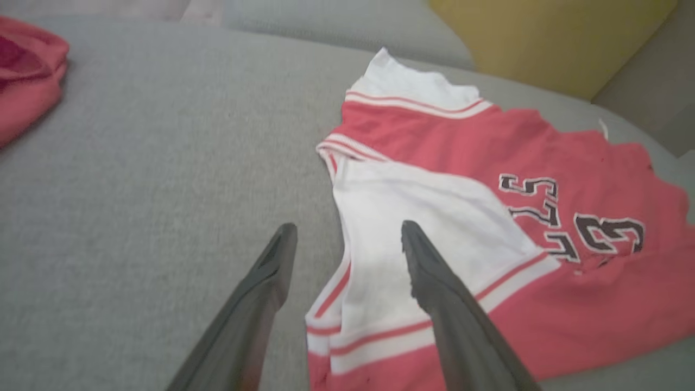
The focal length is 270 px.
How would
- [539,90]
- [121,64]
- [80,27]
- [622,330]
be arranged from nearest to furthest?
[622,330], [121,64], [80,27], [539,90]

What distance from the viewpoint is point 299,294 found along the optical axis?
0.142m

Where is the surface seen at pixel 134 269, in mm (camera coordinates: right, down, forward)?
(-107, 31, 130)

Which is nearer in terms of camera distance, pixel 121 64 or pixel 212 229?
pixel 212 229

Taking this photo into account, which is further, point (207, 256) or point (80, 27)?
point (80, 27)

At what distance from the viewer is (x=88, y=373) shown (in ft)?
0.346

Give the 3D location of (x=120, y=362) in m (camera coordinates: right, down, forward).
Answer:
(-0.099, 0.068, 0.110)

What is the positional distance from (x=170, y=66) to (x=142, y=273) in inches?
7.89

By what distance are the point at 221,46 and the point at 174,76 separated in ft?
0.262

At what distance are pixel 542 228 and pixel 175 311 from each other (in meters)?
0.253

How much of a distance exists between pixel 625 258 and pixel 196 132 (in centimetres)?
34.3

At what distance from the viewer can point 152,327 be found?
4.71 inches

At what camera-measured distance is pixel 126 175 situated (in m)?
0.157

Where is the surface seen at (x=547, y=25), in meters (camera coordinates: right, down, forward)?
(0.404, -0.368, 0.512)

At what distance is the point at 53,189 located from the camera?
0.142 metres

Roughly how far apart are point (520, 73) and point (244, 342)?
750mm

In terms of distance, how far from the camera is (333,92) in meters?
0.259

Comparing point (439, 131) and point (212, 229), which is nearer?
point (212, 229)

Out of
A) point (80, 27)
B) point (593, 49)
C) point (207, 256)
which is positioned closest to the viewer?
point (207, 256)

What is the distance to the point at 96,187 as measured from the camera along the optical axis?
14.9 centimetres

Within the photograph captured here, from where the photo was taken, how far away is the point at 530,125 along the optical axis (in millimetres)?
268

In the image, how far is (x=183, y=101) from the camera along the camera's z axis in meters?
0.206

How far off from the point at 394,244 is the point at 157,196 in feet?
0.467
